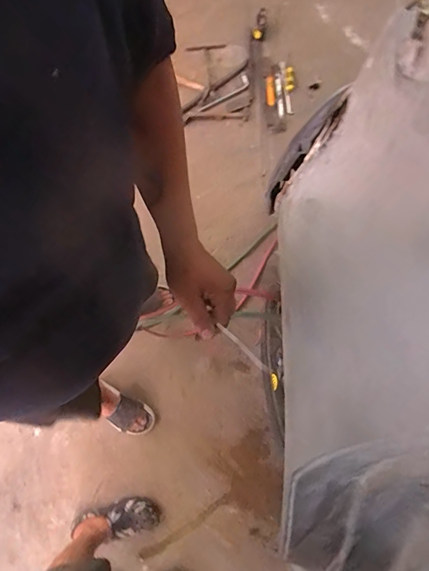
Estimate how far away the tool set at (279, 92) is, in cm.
170.0
